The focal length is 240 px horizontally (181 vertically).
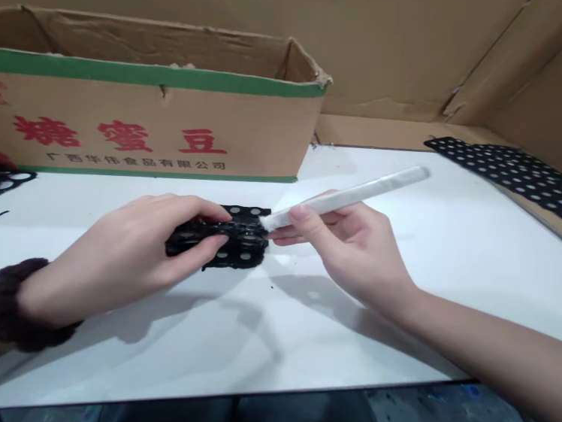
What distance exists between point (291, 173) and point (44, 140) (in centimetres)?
28.3

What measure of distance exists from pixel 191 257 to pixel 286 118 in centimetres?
19.3

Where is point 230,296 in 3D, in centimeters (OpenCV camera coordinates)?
(-4.3, 9.5, 20.4)

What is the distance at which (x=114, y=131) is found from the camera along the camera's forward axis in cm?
23.6

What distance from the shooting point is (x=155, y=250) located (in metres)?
0.136

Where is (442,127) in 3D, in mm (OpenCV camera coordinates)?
(374, -258, 545)

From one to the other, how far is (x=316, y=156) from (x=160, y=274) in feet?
1.119

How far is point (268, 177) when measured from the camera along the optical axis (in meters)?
0.323

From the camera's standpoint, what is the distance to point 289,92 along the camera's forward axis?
0.204 m

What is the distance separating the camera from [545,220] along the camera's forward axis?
32.6 centimetres

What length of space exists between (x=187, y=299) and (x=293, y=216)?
13.1cm

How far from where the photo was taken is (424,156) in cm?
43.3

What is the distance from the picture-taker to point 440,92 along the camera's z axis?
504mm

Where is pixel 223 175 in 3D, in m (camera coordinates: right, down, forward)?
(-0.077, -0.063, 0.308)

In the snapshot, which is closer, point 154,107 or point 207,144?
point 154,107

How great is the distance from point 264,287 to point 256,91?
230mm

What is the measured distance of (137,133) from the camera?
0.783ft

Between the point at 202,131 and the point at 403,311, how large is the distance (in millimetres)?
261

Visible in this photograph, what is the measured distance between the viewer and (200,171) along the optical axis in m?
0.296

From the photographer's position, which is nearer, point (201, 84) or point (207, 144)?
point (201, 84)
